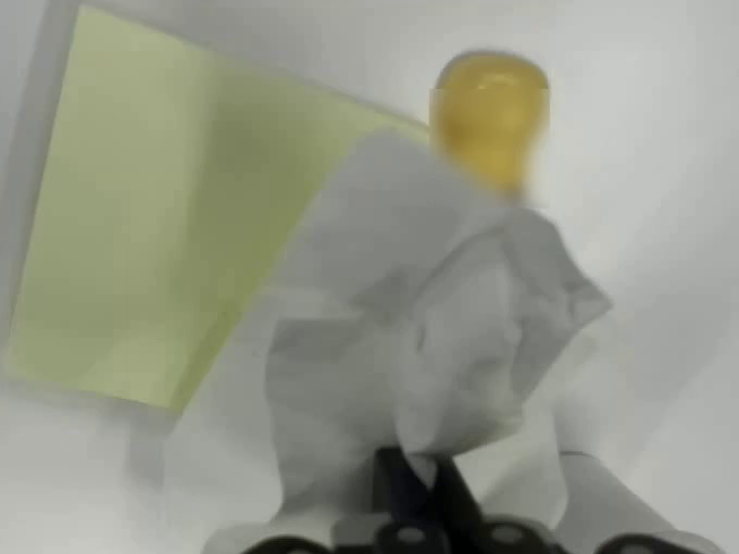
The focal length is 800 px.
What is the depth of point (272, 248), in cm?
17.5
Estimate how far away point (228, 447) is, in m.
0.165
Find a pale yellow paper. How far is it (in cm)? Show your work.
Position in the image: (204, 141)
Opposite edges: (138, 401), (255, 68)
Apparent size = √((255 - 138)² + (401 - 68)²) = 353 px
Actual size ≈ 7.8 cm
Distance = focal length × actual size / apparent size = 800 × 7.8 / 353 = 17.7 cm
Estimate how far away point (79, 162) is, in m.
0.160
